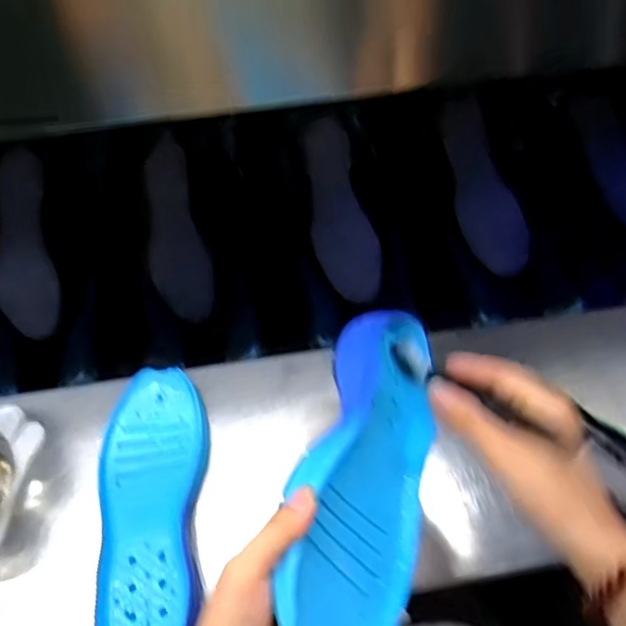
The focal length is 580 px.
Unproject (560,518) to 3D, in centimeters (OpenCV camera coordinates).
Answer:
(12.9, 10.7, 30.5)

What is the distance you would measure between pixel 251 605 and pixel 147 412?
31.0 cm

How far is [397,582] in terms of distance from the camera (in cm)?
34.1

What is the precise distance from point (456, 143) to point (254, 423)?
43.8cm

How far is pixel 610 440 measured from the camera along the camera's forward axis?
52.3cm

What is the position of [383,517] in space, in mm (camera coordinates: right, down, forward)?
(43, 126, 360)

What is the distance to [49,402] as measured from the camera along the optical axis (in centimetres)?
62.1

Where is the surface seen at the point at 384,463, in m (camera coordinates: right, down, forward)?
(0.047, 0.098, 0.382)

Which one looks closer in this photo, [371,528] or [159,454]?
[371,528]

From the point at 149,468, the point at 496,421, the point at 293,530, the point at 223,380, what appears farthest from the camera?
the point at 223,380

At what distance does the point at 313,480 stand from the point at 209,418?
266mm

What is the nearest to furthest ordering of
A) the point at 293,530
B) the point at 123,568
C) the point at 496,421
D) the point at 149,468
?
the point at 293,530 < the point at 496,421 < the point at 123,568 < the point at 149,468

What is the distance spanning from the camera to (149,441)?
1.758 ft

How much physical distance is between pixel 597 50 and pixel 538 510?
0.827m

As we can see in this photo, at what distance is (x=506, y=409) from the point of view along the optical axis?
13.81 inches

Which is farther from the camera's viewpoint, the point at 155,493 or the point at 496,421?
the point at 155,493

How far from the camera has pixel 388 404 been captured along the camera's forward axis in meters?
0.413

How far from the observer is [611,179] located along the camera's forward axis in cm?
74.0

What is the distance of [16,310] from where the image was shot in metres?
0.668

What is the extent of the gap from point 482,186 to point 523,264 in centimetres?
10.7

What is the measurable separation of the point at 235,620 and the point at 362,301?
17.38 inches

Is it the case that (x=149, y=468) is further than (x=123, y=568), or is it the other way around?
(x=149, y=468)

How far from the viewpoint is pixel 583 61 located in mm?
922
